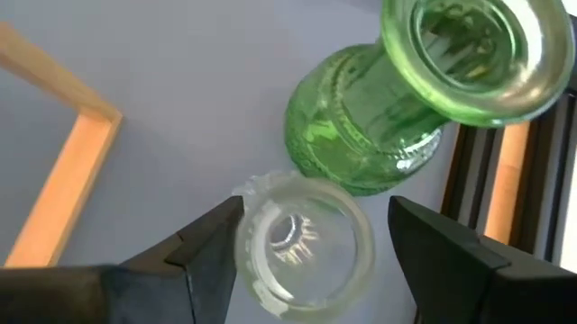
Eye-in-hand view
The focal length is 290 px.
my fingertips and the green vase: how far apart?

about 0.068 meters

